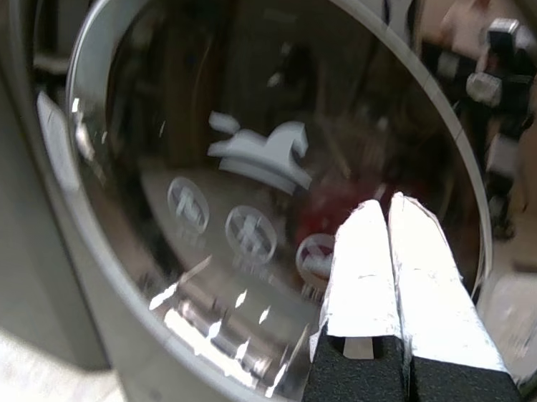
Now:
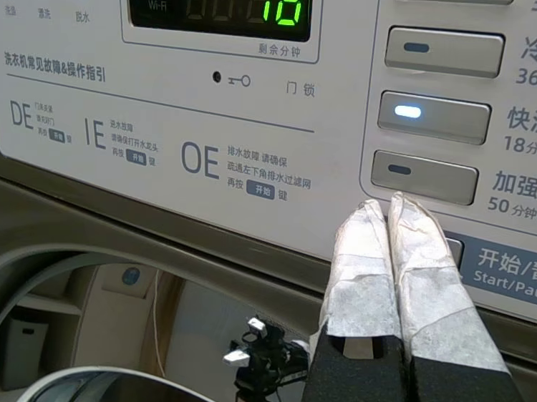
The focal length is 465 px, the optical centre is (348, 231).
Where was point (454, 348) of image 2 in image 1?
on the gripper
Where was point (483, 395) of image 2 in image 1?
on the gripper
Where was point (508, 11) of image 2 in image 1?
out of view
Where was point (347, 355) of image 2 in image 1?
on the gripper
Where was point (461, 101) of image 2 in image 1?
out of view
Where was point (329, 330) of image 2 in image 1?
on the gripper
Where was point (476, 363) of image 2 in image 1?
on the gripper
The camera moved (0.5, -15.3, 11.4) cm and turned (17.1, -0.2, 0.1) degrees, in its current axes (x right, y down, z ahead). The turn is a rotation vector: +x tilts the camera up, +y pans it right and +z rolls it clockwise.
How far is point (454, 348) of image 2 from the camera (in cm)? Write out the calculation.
Match in image 1: it moves with the camera, so can't triangulate
Estimated depth ≈ 8.5 cm
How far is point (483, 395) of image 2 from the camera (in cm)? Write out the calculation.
Match in image 1: it moves with the camera, so can't triangulate
Estimated depth ≈ 7.6 cm
